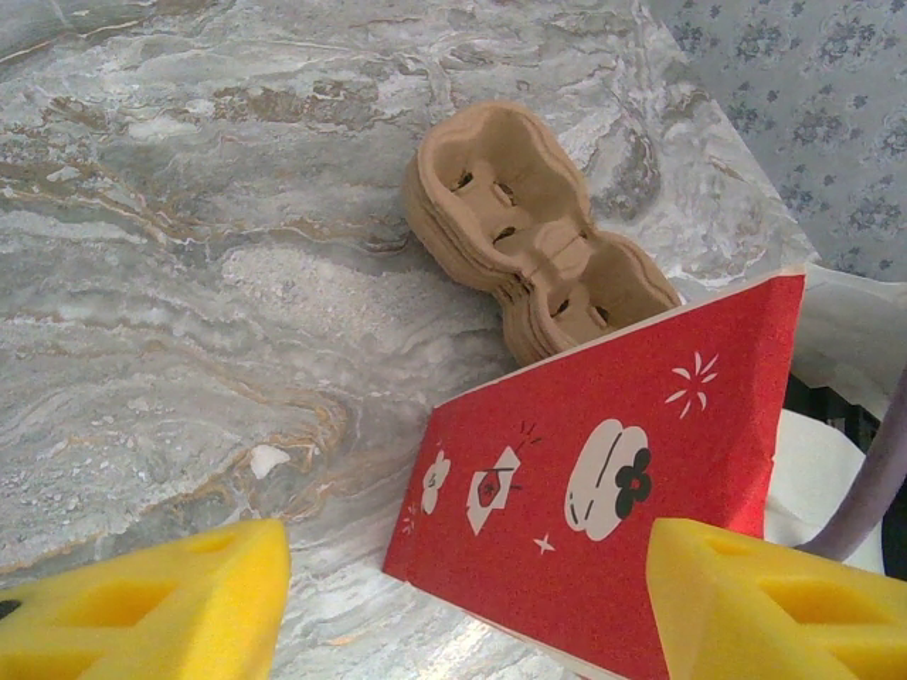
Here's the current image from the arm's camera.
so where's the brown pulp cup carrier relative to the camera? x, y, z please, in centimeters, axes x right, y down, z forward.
(2.5, -10.0, 39.0)

